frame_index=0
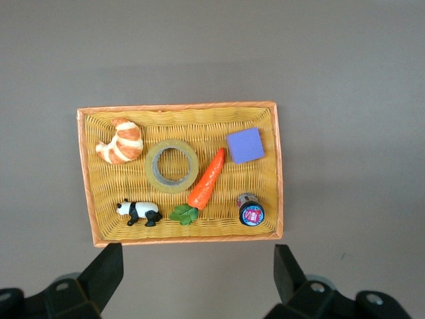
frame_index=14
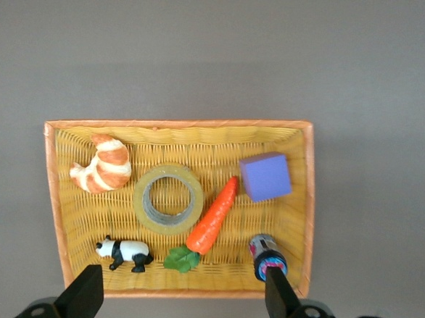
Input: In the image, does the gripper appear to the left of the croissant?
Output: no
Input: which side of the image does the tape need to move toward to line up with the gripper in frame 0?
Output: right
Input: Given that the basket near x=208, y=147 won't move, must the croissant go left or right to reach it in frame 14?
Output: right
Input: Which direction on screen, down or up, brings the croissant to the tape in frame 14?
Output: down
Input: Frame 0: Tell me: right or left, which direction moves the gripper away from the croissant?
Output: right
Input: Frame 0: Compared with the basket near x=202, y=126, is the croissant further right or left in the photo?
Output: left
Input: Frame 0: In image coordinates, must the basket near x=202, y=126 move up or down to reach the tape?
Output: down
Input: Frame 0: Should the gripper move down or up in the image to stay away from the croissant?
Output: down
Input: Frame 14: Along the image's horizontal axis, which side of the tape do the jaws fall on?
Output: right
